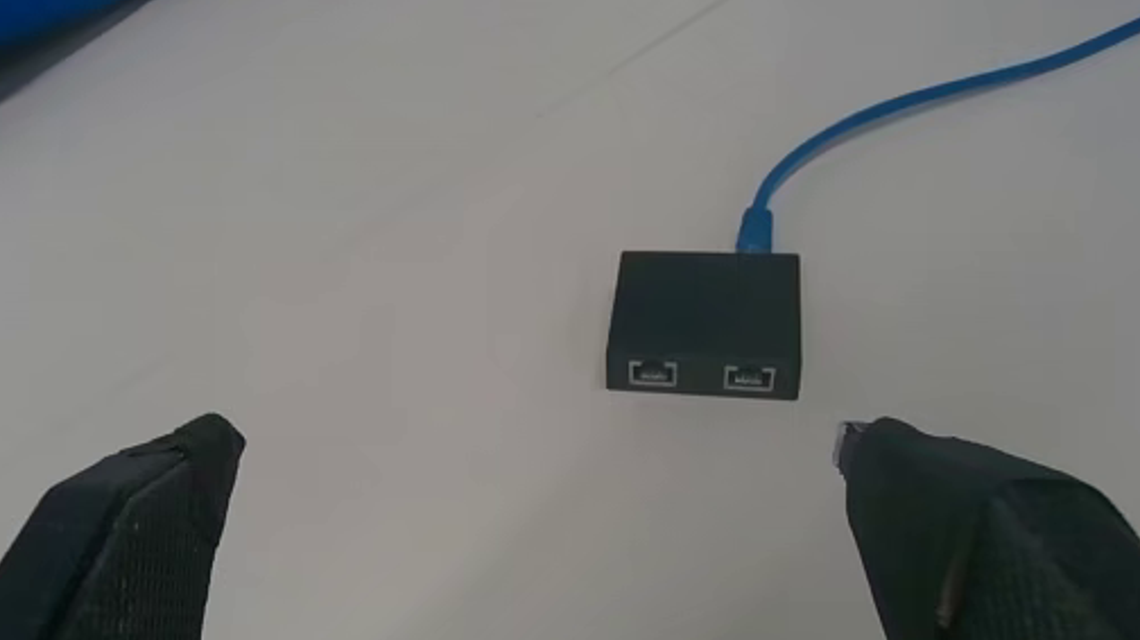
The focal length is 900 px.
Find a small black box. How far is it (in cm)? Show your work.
Position in the image: (706, 324)
Endpoints: (612, 323), (800, 327)
Size in the image = sqrt((800 - 612)**2 + (327 - 323)**2) = 188 px
Real size ~ 5.1 cm
Depth = focal length * real size / size in the image = 900 * 5.1 / 188 = 24.4 cm
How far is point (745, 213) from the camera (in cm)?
28.7
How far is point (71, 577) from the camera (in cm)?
6.5
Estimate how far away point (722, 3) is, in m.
0.384
